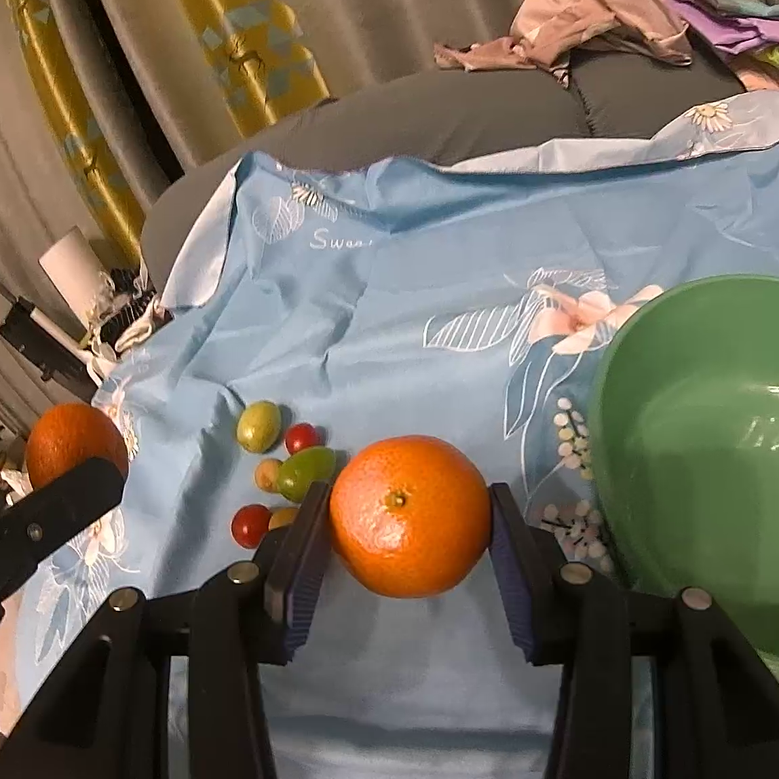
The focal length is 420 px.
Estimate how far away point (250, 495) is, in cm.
29.2
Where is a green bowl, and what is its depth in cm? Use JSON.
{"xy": [700, 458], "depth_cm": 19.2}
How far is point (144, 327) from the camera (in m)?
0.628
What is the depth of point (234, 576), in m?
0.074
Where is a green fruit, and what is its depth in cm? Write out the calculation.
Location: (315, 464)
Opposite edges: (279, 492), (331, 449)
Span in the image = √((331 - 279)² + (492 - 449)²) = 67 px
Physical span ≈ 4.5 cm
Distance from the camera = focal length · physical span / span in the image = 420 · 4.5 / 67 = 28.2 cm
